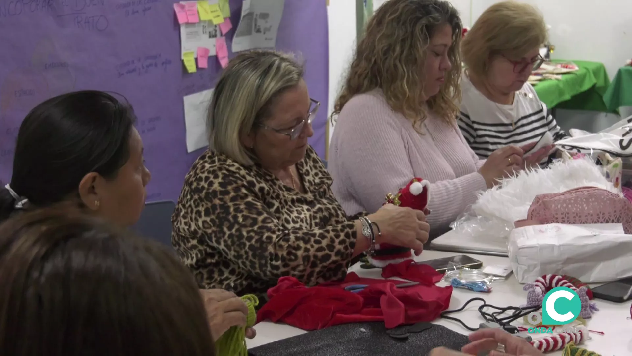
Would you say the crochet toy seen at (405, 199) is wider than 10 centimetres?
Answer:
nope
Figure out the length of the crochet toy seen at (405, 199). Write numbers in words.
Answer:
nineteen centimetres
